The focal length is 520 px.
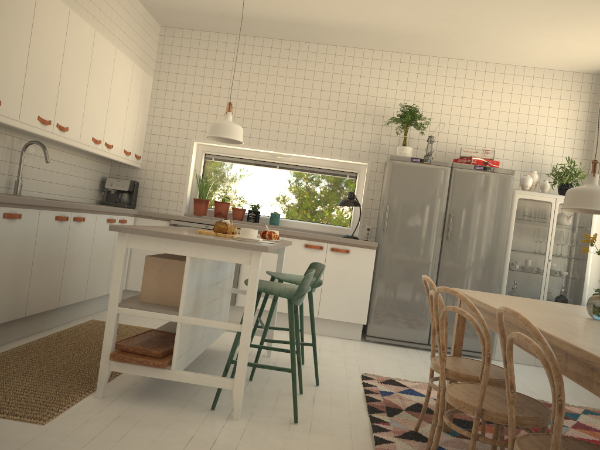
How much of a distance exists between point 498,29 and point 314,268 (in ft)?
8.88

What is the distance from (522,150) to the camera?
17.2 ft

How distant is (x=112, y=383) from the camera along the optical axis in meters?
2.82

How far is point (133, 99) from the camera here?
5.09 m

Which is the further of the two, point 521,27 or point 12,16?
point 521,27

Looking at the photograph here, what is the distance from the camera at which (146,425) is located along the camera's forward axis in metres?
2.34

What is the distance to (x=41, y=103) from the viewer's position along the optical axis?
3578mm

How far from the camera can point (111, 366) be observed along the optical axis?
8.47ft

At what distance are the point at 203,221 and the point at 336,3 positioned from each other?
226 centimetres

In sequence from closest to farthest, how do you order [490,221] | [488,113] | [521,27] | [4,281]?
[4,281], [521,27], [490,221], [488,113]

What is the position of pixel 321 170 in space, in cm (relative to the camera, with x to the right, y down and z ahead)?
(24, -54, 556)

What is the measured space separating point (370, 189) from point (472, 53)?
1.66 m

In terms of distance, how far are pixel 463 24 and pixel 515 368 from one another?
3.04 meters

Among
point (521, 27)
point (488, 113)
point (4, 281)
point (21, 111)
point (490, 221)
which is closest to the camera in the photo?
point (4, 281)

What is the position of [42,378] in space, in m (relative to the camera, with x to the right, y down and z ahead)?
(-1.35, 0.83, 2.72)

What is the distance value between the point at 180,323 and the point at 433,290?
1250mm

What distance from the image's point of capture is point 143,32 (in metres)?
5.11

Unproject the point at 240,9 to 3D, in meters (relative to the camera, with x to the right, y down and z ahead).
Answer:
(-0.55, -1.96, 4.81)

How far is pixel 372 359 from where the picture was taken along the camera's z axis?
418 cm

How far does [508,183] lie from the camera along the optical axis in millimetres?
4752

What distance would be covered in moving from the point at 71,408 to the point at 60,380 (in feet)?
1.22

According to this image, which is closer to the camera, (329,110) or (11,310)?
(11,310)

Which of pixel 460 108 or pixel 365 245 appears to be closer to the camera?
pixel 365 245
